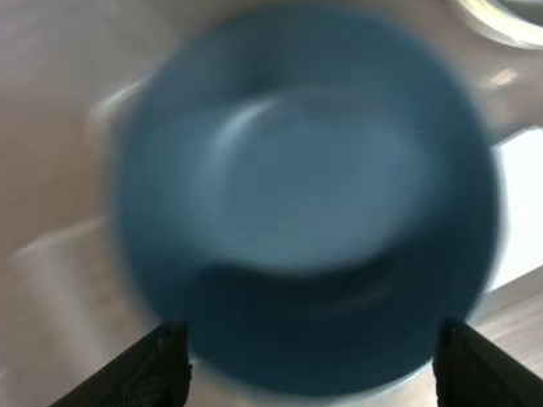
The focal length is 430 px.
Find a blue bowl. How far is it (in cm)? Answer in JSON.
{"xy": [306, 211], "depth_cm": 22.8}
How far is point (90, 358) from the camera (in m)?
0.288
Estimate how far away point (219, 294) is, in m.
0.213
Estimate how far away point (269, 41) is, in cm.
19.4
